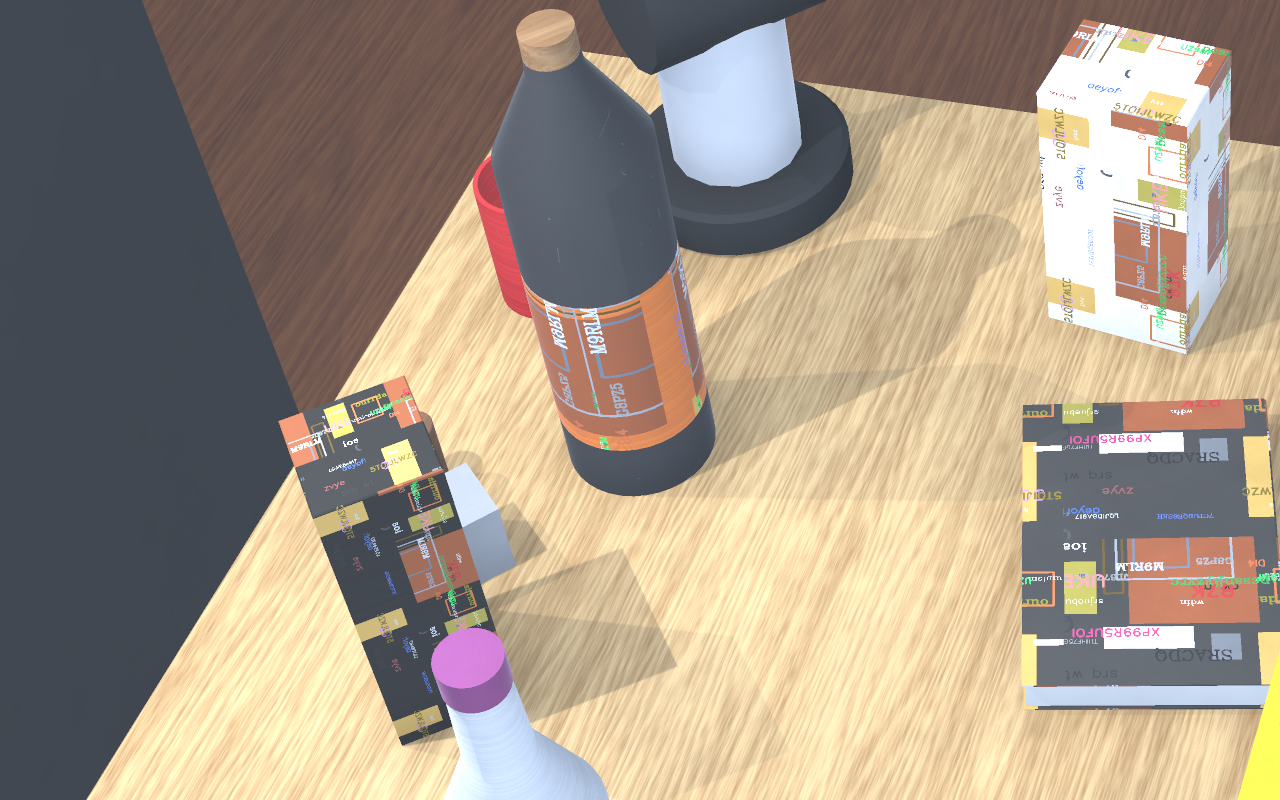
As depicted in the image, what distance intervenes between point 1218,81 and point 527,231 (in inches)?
15.21

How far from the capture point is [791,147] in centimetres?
155.3

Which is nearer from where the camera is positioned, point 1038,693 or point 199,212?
point 1038,693

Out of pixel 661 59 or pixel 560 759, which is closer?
pixel 560 759

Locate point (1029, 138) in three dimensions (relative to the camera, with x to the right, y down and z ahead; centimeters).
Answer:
(25.1, -16.8, 158.9)

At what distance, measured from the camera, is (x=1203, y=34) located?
2559mm

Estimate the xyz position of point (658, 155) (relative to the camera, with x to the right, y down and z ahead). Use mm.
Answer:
(10, -128, 1296)

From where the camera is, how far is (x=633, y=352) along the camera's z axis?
4.428ft

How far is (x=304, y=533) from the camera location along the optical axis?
145.5 cm

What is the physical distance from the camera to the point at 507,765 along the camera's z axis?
101.5cm

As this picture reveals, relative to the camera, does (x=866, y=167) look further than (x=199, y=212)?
No

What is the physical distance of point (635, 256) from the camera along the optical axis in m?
1.305

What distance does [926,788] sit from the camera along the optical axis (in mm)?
1267

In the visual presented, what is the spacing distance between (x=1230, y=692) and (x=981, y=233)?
15.10 inches

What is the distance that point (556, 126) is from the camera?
1.254 meters

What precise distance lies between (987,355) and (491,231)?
0.309m

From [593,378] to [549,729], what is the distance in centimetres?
19.4
